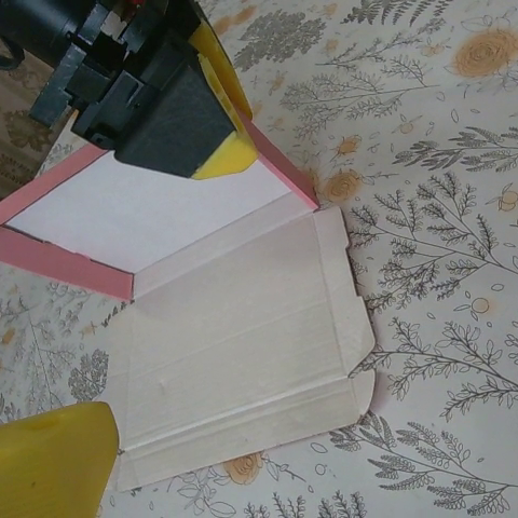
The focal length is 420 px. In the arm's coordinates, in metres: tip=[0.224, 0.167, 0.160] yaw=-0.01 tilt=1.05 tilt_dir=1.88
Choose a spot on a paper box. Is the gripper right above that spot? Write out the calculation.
Paper box: pixel (242, 339)
Where the gripper would land: (467, 463)
Offset right in the picture ≈ -0.142 m
Offset up in the picture ≈ 0.089 m
Picture right, in the arm's axes = (cos(yaw), sin(yaw)) = (cos(-0.01), sin(-0.01)) = (1.000, -0.010)
Picture up, in the arm's axes = (-sin(yaw), cos(yaw)) = (0.010, 1.000)
Move = offset right × picture right + offset up × picture up = -0.142 × (1.000, -0.010) + 0.089 × (0.010, 1.000) = (-0.141, 0.090) m
Target = tip + move = (0.224, 0.167) + (-0.141, 0.090) = (0.083, 0.257) m
Distance to move = √((-0.141)² + 0.090²) = 0.167 m
Lined up (within 0.02 m)? 0.167 ≥ 0.02, so no
